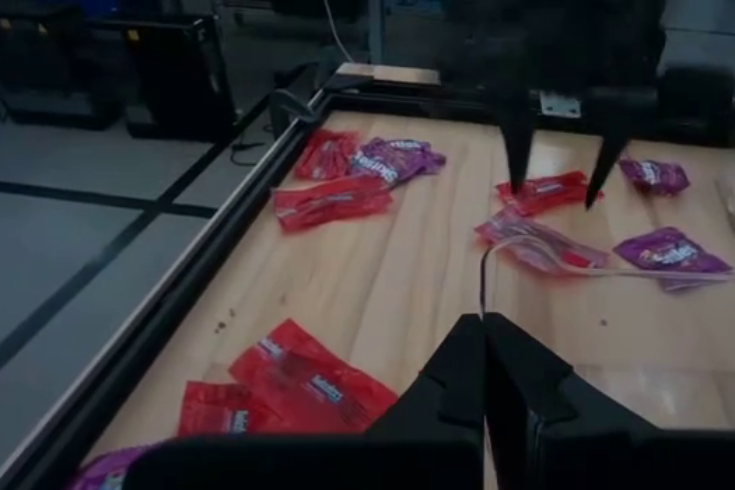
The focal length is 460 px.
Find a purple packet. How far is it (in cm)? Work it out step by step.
Position in the image: (658, 177)
Edge pixels: (626, 175), (688, 180)
Apparent span = sqrt((688 - 626)^2 + (180 - 175)^2) = 62 px
Real span ≈ 6.7 cm
Distance = focal length * real span / apparent span = 460 * 6.7 / 62 = 49.7 cm
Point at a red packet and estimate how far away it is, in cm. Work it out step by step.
Position in the image: (315, 391)
Edge pixels: (287, 420), (333, 356)
Apparent span = sqrt((333 - 287)^2 + (420 - 356)^2) = 79 px
Real span ≈ 5.0 cm
Distance = focal length * real span / apparent span = 460 * 5.0 / 79 = 29.1 cm
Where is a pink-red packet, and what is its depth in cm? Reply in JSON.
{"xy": [506, 224], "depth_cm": 43.3}
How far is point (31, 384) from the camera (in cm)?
117.3
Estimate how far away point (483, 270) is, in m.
0.390
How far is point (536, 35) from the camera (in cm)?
24.3
